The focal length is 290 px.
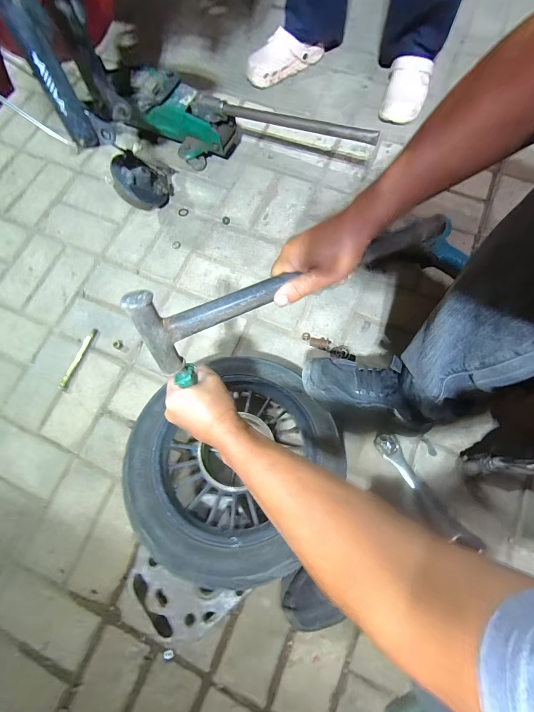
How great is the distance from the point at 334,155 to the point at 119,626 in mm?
1094

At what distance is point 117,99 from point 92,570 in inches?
34.31

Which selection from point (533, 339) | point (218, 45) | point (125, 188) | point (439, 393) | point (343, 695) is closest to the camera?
point (533, 339)

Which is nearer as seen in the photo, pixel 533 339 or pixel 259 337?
pixel 533 339

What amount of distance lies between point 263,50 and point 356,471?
3.481 feet

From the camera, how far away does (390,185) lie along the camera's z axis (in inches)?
10.84

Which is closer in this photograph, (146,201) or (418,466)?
(418,466)

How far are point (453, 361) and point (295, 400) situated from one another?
0.255m

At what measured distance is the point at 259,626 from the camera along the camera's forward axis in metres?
0.492

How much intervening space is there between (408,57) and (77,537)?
1282 mm

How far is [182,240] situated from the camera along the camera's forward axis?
703 mm

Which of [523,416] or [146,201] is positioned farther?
[146,201]

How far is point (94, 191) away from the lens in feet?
2.456

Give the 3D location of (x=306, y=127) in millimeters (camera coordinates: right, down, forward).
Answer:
(77, -448, 578)

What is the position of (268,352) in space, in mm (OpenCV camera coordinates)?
(3, -8, 621)

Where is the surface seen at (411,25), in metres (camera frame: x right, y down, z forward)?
(0.327, -0.748, 0.666)

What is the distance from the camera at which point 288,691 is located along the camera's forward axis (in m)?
0.469

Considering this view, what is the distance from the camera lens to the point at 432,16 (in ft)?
2.096

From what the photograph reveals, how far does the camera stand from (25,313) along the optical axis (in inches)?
26.10

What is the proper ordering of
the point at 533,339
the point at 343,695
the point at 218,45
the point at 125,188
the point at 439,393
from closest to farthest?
1. the point at 533,339
2. the point at 439,393
3. the point at 343,695
4. the point at 125,188
5. the point at 218,45

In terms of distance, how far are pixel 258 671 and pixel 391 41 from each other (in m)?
1.342

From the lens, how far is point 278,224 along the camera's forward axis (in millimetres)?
709

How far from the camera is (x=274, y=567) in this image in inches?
15.39
